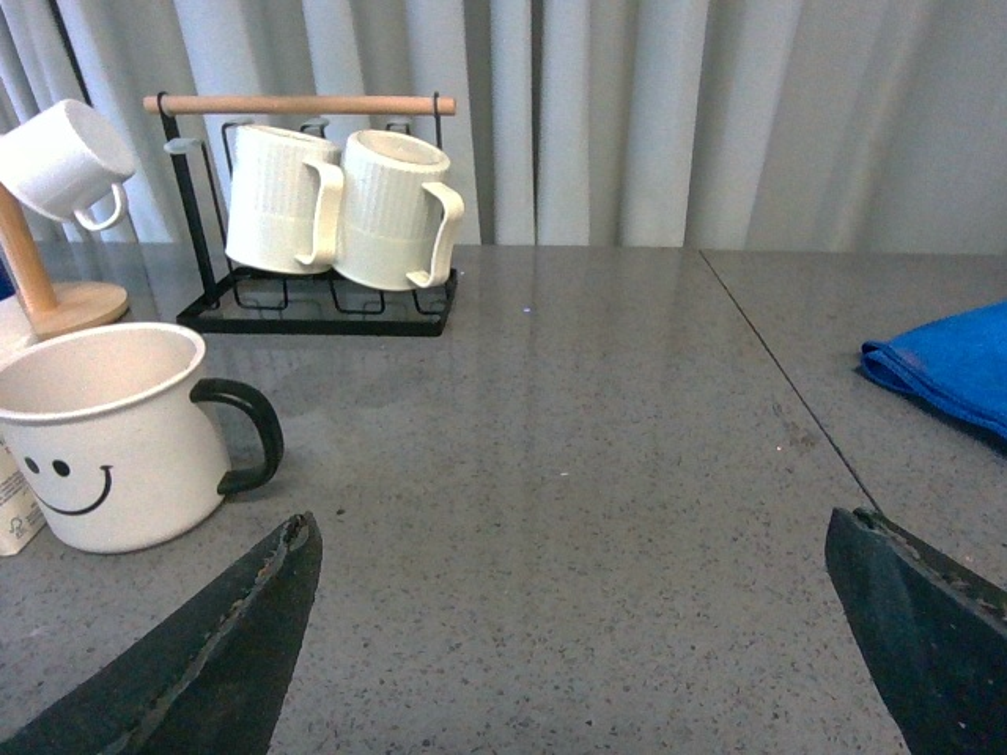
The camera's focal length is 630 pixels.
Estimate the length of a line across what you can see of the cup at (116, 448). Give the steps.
True size ≈ 11.6 cm
Edges: (88, 329), (140, 548)
Apparent size = √((140 - 88)² + (548 - 329)²) = 225 px
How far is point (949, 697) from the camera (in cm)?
7.5
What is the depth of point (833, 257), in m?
0.719
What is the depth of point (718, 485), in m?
0.356
